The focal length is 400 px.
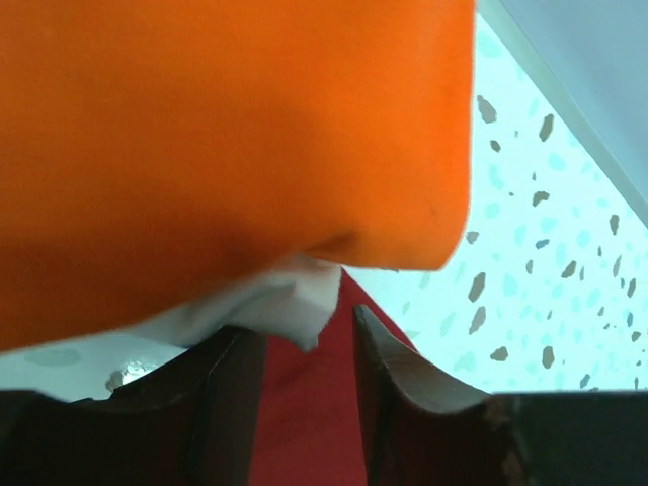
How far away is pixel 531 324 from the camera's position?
291mm

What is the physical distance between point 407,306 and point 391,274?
2.4cm

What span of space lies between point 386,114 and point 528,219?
0.209m

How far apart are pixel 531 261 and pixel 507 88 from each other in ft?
0.391

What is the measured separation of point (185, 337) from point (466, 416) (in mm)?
92

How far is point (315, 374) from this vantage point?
7.75 inches

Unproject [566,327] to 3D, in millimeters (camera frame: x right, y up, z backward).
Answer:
(190, -66, -316)

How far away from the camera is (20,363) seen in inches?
5.49

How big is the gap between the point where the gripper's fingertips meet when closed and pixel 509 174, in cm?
17.7

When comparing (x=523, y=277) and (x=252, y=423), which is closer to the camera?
(x=252, y=423)

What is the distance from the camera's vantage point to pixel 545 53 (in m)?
0.252

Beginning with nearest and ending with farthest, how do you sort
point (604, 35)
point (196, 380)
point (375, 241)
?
point (196, 380) → point (375, 241) → point (604, 35)

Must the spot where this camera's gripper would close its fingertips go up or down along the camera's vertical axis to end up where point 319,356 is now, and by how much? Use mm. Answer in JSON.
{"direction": "down", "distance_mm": 31}

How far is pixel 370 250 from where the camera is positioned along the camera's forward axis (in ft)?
0.344

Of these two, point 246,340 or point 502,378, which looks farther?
point 502,378

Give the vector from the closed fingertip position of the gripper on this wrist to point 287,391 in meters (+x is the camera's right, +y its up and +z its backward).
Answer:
(-0.013, -0.046, -0.042)

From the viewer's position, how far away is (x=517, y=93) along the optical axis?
246 millimetres

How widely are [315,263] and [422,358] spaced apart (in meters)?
0.043

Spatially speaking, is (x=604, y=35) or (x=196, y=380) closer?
(x=196, y=380)

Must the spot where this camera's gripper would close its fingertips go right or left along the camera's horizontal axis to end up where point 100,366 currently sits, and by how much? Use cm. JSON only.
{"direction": "left", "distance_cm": 8.1}

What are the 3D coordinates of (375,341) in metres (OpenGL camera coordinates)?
(0.012, -0.025, -0.102)

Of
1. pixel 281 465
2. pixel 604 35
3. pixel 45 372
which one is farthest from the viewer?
pixel 604 35

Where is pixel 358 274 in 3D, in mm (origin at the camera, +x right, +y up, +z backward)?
(15, -15, -206)

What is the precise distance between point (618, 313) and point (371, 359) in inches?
14.45

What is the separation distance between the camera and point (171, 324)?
0.360 feet

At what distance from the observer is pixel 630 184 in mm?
332

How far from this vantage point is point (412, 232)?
110 millimetres
